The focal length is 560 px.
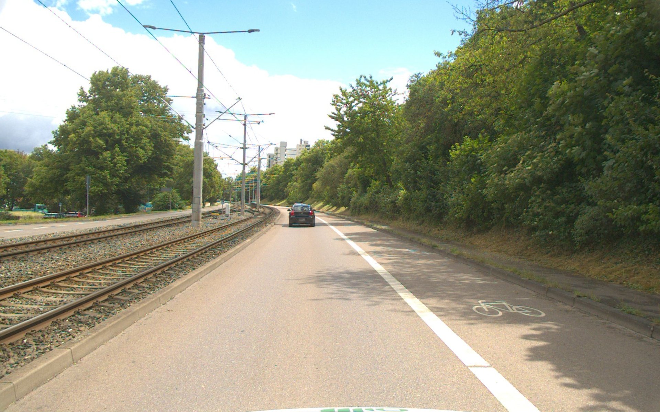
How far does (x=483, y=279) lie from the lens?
11673 millimetres

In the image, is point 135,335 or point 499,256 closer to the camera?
point 135,335

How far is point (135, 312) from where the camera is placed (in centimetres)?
705

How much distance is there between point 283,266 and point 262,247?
19.3 ft

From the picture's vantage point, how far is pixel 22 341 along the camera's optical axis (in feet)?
20.4

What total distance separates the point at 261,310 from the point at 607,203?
7.34m

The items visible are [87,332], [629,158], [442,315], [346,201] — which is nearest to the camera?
[87,332]

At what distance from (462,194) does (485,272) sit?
29.5 feet

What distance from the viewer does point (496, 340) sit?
6454 millimetres

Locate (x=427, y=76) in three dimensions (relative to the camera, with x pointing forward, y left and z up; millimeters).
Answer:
(19284, -3203, 4183)

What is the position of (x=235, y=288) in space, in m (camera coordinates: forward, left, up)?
(10.04, 1.80, -1.48)

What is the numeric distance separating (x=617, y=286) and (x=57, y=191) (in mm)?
50694

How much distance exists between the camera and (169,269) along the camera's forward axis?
13.0 meters

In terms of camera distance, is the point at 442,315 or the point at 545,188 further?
the point at 545,188

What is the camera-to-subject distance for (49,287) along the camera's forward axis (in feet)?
33.5

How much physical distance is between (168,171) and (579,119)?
176 ft

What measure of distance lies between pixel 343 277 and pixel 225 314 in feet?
14.0

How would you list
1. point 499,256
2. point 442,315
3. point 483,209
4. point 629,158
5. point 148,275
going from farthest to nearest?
point 483,209
point 499,256
point 148,275
point 629,158
point 442,315

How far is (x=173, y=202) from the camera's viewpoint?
262ft

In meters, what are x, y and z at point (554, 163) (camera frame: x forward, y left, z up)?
(13.33, -5.26, 0.91)

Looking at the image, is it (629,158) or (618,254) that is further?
(618,254)

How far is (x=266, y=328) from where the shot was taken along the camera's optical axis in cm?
698

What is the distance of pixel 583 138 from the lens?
40.9 ft
